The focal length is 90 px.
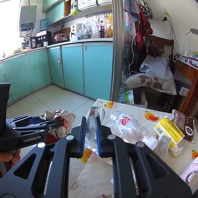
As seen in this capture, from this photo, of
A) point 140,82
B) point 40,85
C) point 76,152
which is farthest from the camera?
point 40,85

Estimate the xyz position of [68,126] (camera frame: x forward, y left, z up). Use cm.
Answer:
(20.0, 6.9, -6.4)

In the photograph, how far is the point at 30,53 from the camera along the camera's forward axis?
106.5 cm

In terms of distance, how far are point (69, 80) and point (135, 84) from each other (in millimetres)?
937

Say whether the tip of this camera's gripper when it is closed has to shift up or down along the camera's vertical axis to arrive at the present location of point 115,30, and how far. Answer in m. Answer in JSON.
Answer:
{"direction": "up", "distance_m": 0.478}

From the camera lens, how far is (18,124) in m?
0.141

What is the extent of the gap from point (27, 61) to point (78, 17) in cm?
120.2

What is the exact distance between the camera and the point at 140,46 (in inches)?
31.12

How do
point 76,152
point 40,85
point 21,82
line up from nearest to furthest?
point 76,152 < point 21,82 < point 40,85

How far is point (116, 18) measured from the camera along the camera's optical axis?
17.25 inches

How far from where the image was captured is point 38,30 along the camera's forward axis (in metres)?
1.253

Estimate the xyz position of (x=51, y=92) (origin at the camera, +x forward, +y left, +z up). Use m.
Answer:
(1.410, 0.772, 0.101)

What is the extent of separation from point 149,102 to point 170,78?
0.618 meters

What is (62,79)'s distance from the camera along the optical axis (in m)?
1.412

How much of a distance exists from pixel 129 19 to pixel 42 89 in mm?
1680

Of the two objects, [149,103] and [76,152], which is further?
[149,103]

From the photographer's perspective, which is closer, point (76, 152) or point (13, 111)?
point (76, 152)

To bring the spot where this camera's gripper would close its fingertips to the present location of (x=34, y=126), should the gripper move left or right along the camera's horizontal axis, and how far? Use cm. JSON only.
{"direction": "left", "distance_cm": 10.3}

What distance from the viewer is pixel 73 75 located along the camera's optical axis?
4.030 ft

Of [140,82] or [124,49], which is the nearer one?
[124,49]

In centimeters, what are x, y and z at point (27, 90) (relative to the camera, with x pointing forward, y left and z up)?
(125.0, 120.7, 14.1)

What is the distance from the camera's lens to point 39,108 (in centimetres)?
105.3

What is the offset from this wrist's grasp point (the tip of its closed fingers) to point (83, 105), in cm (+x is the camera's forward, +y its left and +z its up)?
(102.8, 18.6, -4.7)

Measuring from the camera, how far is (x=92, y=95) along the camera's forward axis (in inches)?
47.65

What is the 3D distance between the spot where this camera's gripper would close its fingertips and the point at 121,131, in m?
0.131

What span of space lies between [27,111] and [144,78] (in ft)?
4.579

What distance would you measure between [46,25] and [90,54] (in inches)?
57.38
